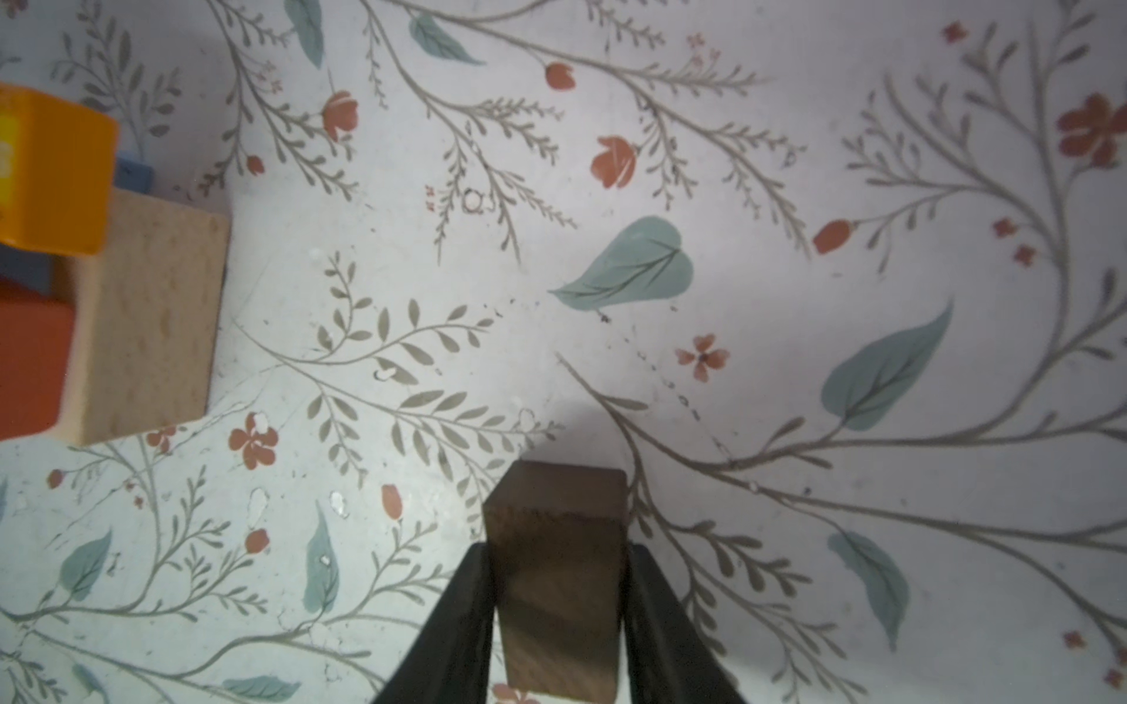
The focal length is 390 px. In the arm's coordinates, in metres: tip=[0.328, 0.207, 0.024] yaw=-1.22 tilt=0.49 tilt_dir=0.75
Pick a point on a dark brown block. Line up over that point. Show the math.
Dark brown block: pixel (553, 507)
Where the gripper would land: (556, 566)
Offset right in the image ≈ 0.003 m
Offset up in the image ≈ 0.019 m
Image right, in the arm's axes = (cos(yaw), sin(yaw)) = (cos(-1.22), sin(-1.22)) = (0.344, -0.939)
Image up, in the arm's axes = (-sin(yaw), cos(yaw)) = (0.939, 0.344)
Move = offset right × image right + offset up × image up = 0.003 × (0.344, -0.939) + 0.019 × (0.939, 0.344) = (0.019, 0.004) m
New position = tip + move = (0.328, 0.207) + (0.019, 0.004) = (0.347, 0.211) m
Distance to move = √(0.019² + 0.004²) = 0.019 m
Lined up before the move (within 0.02 m)? 0.019 < 0.02, so yes
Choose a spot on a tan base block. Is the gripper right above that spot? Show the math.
Tan base block: pixel (142, 291)
Where the gripper would land: (556, 566)
Offset right in the image ≈ -0.104 m
Offset up in the image ≈ 0.062 m
Image right, in the arm's axes = (cos(yaw), sin(yaw)) = (cos(-1.22), sin(-1.22)) = (0.344, -0.939)
Image up, in the arm's axes = (-sin(yaw), cos(yaw)) = (0.939, 0.344)
Move = offset right × image right + offset up × image up = -0.104 × (0.344, -0.939) + 0.062 × (0.939, 0.344) = (0.022, 0.119) m
New position = tip + move = (0.328, 0.207) + (0.022, 0.119) = (0.350, 0.326) m
Distance to move = √(0.022² + 0.119²) = 0.121 m
Lined up (within 0.02 m)? 0.121 ≥ 0.02, so no
